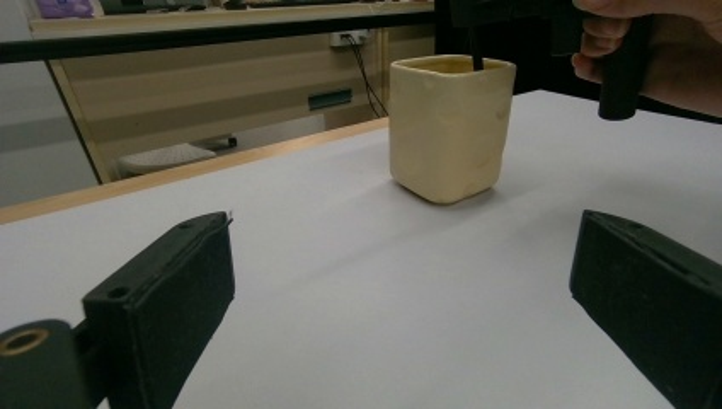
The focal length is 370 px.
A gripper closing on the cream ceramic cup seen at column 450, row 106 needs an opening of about ten centimetres.
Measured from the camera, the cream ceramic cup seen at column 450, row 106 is twenty-seven centimetres away.
